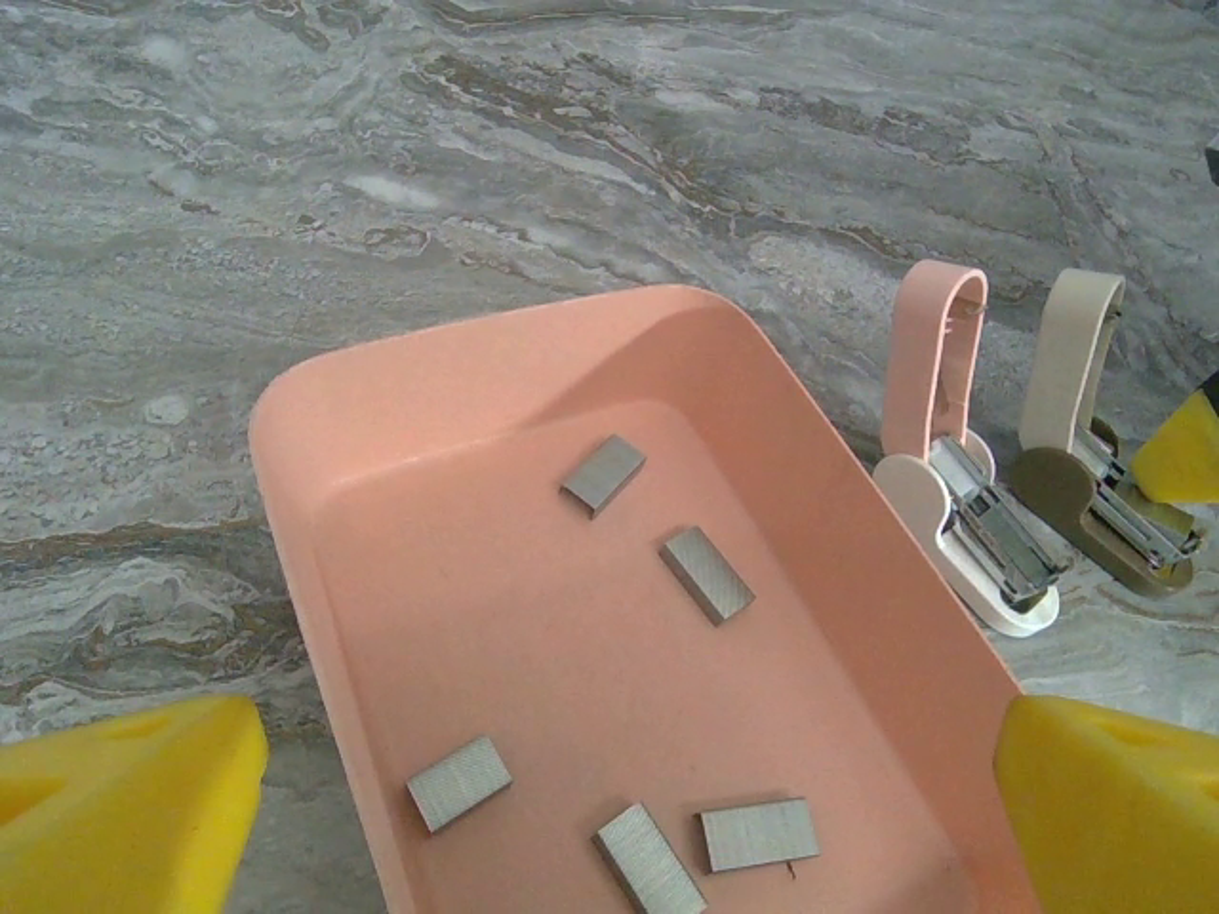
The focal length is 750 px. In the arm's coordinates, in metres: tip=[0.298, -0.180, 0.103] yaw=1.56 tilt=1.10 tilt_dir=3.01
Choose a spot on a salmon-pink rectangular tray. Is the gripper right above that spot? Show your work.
Salmon-pink rectangular tray: pixel (467, 608)
Going straight down, the gripper lands at: (537, 852)
Gap right in the image ≈ -0.022 m
Gap up in the image ≈ 0.054 m
Image right, in the arm's axes = (cos(yaw), sin(yaw)) = (cos(1.56), sin(1.56)) = (0.011, 1.000)
Image up, in the arm's axes = (-sin(yaw), cos(yaw)) = (-1.000, 0.011)
Move = gap right * image right + gap up * image up = -0.022 * (0.011, 1.000) + 0.054 * (-1.000, 0.011) = (-0.054, -0.021) m
Target = tip + move = (0.298, -0.180) + (-0.054, -0.021) = (0.244, -0.201) m
Length of the move = sqrt((-0.054)^2 + (-0.021)^2) = 0.058 m
Lined up (within 0.02 m)? 0.058 >= 0.02, so no
